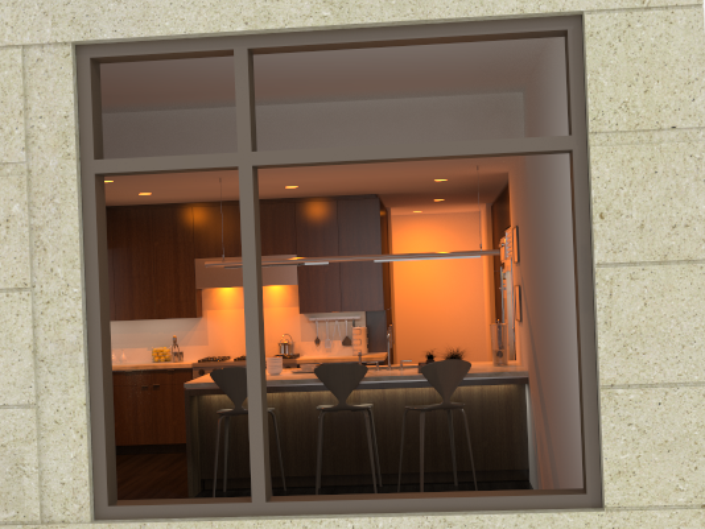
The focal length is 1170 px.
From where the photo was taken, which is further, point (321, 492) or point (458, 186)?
point (458, 186)

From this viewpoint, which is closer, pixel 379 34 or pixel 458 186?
pixel 379 34

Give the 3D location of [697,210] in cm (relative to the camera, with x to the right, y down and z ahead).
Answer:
(151, -24, 511)

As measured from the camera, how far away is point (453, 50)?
698cm

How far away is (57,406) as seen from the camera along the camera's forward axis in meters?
5.37

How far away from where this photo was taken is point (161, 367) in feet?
39.1

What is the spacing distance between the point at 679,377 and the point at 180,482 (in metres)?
5.95

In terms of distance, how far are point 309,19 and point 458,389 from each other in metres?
4.79

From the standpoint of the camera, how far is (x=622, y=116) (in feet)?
16.8

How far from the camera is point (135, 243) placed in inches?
486

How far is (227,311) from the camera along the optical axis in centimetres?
1257

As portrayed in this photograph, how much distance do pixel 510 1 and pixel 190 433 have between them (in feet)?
17.0

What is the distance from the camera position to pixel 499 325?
32.0ft

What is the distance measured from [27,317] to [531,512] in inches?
96.2

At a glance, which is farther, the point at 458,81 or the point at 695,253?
the point at 458,81

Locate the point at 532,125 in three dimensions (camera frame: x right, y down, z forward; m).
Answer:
(1.21, -0.93, 7.89)

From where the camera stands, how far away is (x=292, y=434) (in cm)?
951

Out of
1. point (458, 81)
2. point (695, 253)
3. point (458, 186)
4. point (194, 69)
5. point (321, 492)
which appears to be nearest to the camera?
point (695, 253)

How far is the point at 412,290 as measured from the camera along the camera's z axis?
52.4 feet

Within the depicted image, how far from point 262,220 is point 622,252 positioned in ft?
24.5

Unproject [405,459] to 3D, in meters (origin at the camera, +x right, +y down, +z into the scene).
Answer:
(0.43, 1.58, 9.44)

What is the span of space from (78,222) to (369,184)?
5863mm

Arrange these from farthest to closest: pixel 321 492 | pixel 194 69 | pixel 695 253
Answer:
pixel 321 492, pixel 194 69, pixel 695 253
